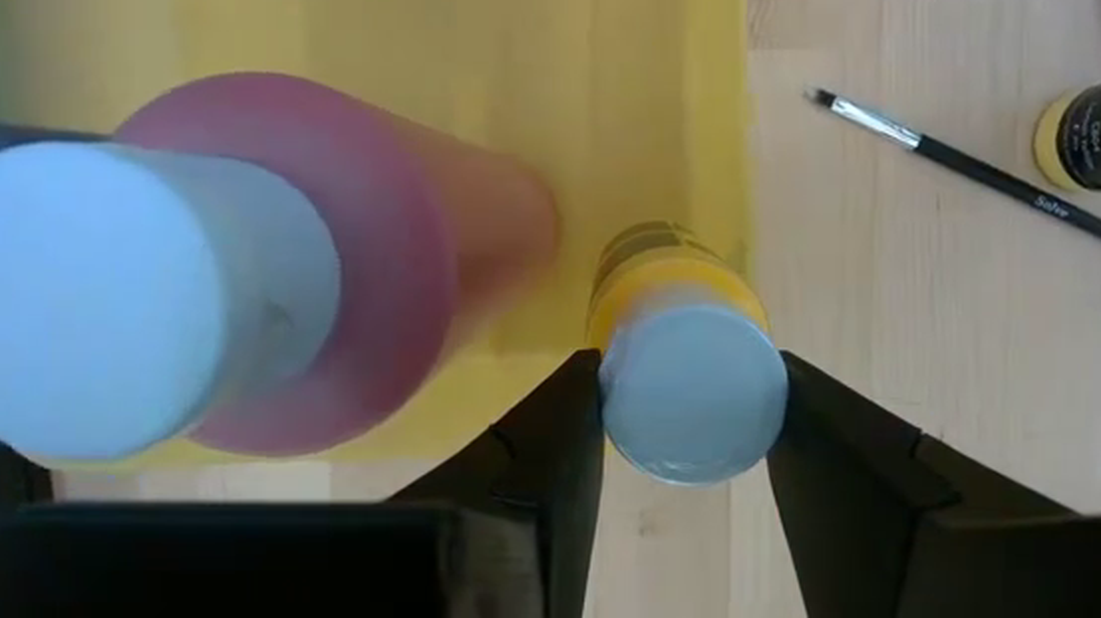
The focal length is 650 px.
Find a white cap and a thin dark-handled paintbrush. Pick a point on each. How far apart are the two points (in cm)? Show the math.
White cap: pixel (159, 257), depth ≈ 5.2 cm
Thin dark-handled paintbrush: pixel (927, 148), depth ≈ 21.0 cm
Offset across the image ≈ 14.3 cm
Depth offset = 21.0 − 5.2 = 15.8 cm
Straight-line distance = √(offset across the image² + depth offset²) = √(14.3² + 15.8²) = 21.3 cm
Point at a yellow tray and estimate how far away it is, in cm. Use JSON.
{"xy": [529, 22], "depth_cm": 21.0}
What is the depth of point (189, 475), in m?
0.225
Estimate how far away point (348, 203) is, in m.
0.071
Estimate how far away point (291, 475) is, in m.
0.225
